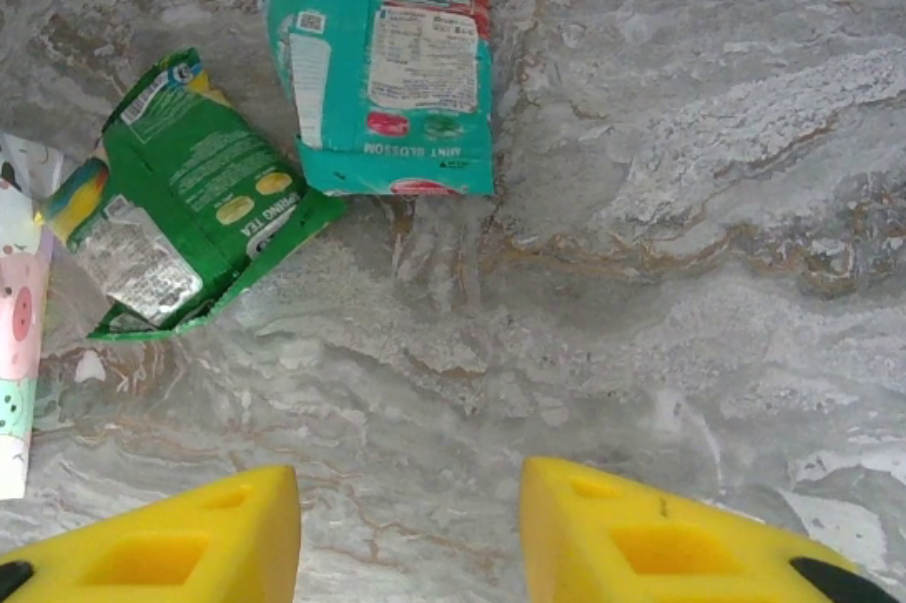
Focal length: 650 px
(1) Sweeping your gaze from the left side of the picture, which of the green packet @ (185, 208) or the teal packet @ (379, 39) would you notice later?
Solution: the teal packet
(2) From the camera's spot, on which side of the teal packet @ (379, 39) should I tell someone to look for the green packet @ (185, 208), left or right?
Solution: left
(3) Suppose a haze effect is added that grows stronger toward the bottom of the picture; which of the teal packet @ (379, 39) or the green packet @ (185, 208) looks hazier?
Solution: the green packet
